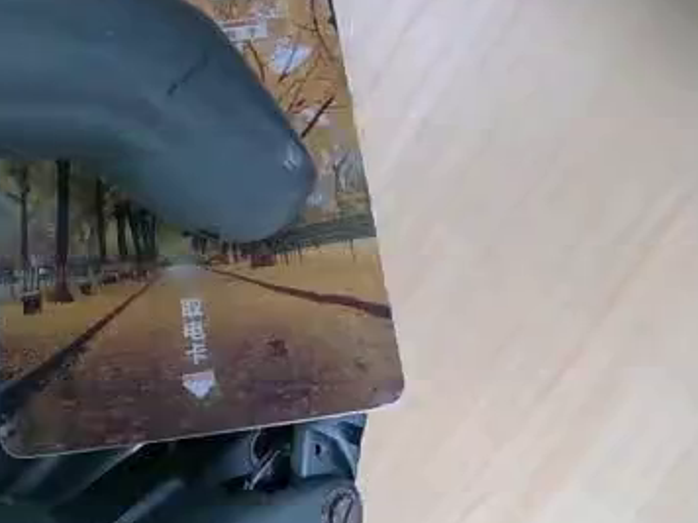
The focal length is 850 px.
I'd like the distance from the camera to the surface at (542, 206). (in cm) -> I'd say 30.1 centimeters.
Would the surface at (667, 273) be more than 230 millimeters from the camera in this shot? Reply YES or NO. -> YES
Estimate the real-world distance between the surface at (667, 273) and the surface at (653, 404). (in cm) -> Looks like 5.7 centimeters.
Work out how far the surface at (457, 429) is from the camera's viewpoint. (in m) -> Estimated at 0.310 meters.
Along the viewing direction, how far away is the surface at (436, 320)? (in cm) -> Roughly 29.3 centimeters.
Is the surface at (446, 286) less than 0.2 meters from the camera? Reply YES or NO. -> NO
